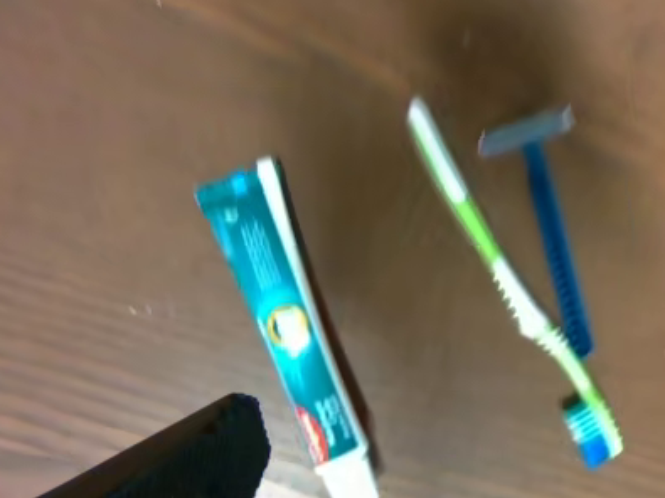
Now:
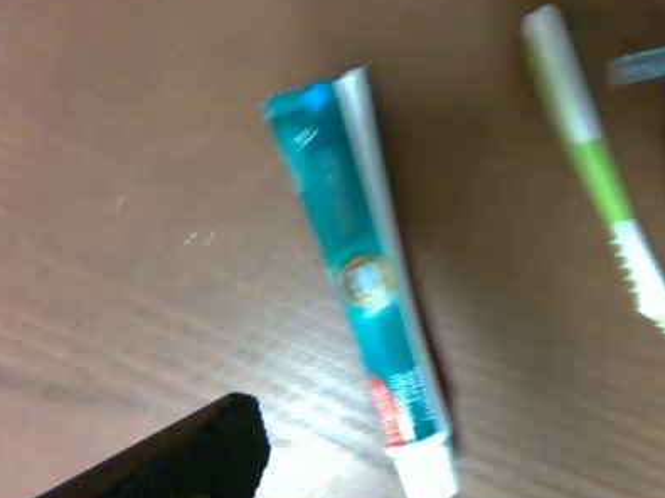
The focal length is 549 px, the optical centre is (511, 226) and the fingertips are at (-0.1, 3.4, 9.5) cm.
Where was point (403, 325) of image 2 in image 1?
[321, 360]
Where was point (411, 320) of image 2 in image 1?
[328, 357]
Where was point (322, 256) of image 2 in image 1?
[249, 314]
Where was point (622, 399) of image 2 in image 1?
[515, 408]
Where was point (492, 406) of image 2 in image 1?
[404, 426]
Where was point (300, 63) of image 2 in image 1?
[225, 159]
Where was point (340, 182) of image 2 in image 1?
[260, 248]
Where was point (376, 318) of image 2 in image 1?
[297, 357]
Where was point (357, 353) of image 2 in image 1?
[283, 390]
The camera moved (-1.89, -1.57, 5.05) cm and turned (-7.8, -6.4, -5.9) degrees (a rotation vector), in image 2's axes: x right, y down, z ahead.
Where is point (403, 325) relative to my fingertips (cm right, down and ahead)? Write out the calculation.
In image 1: (321, 360)
Lens distortion: small
Without the rotation = (321, 360) rotated by (7.8, 6.4, 5.9) degrees = (382, 264)
Disparity in y = 264 - 325 = -61 px
Pixels from centre = 264 - 226 = 38 px
Depth = (focal length · move down - pixels from centre · move ahead) / disparity = (549 · (-1.57) - 38 · 5.05) / (-61) = (-861.93 - 191.9) / (-61) = -1053.83 / (-61) = 17.3 cm
Right of the camera = (x - centre x) · depth / focal length = (403 - 511) · 17.3 / 549 = -3.4 cm
Down from the camera = (y - centre y) · depth / focal length = (325 - 226) · 17.3 / 549 = 3.1 cm
Offset = (right, down, depth) - fingertips = (-3.4, 3.1, 17.3) - (-0.1, 3.4, 9.5) = (-3.3, -0.3, 7.8) cm
Between the fingers? no
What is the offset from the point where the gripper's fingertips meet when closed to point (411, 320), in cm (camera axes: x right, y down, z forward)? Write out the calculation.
In image 1: (328, 357)
Lens distortion: small
Without the rotation = (328, 357) rotated by (7.8, 6.4, 5.9) degrees = (389, 262)
Disparity in y = 262 - 320 = -58 px
Pixels from centre = 262 - 226 = 36 px
Depth = (focal length · move down - pixels from centre · move ahead) / disparity = (549 · (-1.57) - 36 · 5.05) / (-58) = (-861.93 - 181.8) / (-58) = -1043.73 / (-58) = 18.0 cm
Right of the camera = (x - centre x) · depth / focal length = (411 - 511) · 18.0 / 549 = -3.3 cm
Down from the camera = (y - centre y) · depth / focal length = (320 - 226) · 18.0 / 549 = 3.1 cm
Offset = (right, down, depth) - fingertips = (-3.3, 3.1, 18.0) - (-0.1, 3.4, 9.5) = (-3.2, -0.3, 8.5) cm
Between the fingers? no
